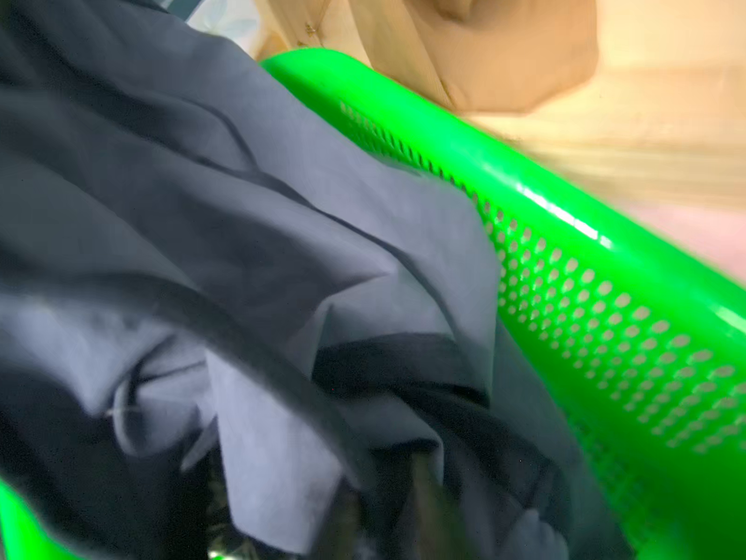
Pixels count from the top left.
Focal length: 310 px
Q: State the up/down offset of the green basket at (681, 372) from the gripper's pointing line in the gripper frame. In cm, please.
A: 0.7cm up.
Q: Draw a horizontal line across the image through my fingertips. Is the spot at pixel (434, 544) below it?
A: Yes.
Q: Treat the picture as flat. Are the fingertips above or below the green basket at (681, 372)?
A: Below.
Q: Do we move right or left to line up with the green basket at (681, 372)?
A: Right.
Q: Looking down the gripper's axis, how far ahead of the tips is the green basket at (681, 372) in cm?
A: Roughly 3.4cm.
